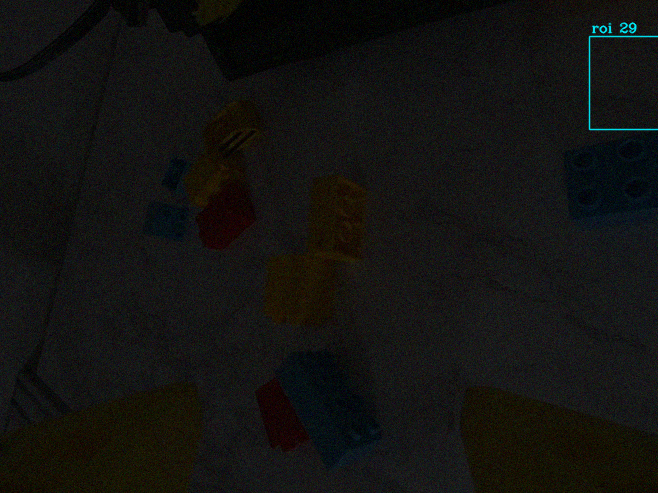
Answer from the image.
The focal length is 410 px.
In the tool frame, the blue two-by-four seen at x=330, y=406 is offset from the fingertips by 0.1 cm to the left, 9.5 cm down and 9.2 cm forward.
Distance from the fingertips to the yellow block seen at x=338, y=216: 16.3 cm.
